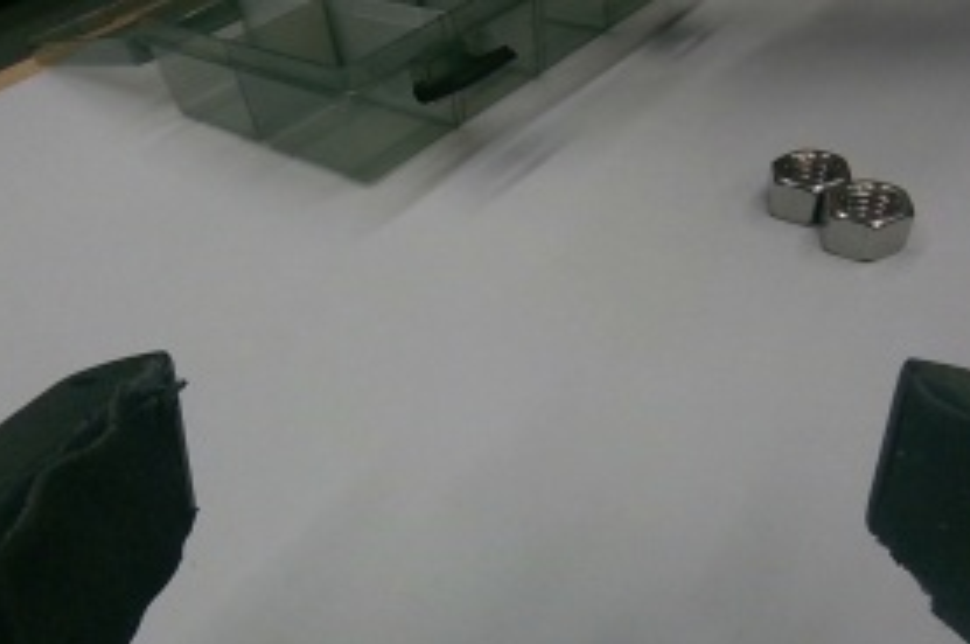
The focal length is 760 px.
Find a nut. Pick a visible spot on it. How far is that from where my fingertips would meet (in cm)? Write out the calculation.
Where the fingertips would meet: at (543, 433), depth ≈ 11.2 cm
Nut: at (866, 204), depth ≈ 20.7 cm
Forward = object depth - fingertip depth = 20.7 - 11.2 = 9.5 cm
Right of the fingertips ≈ 9.7 cm
Down from the fingertips ≈ -6.1 cm
Straight-line distance = sqrt(forward^2 + right^2 + down^2) = sqrt(9.5^2 + 9.7^2 + (-6.1)^2) = 14.9 cm
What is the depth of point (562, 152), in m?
0.268
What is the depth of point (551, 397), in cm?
18.7
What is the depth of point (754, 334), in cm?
19.3
